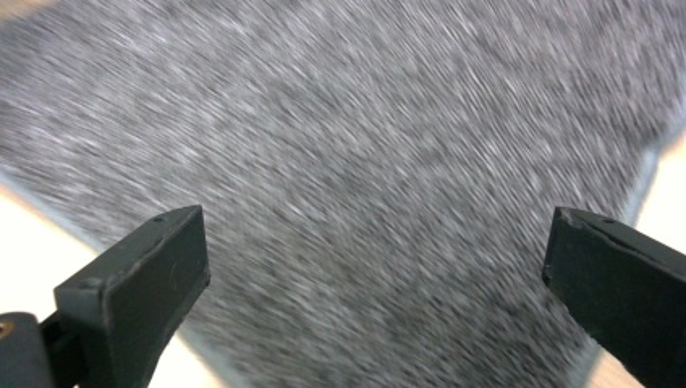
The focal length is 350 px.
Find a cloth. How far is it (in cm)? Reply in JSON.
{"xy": [364, 162], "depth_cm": 13.9}
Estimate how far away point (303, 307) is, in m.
0.115
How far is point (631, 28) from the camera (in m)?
0.164
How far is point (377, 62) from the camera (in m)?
0.162
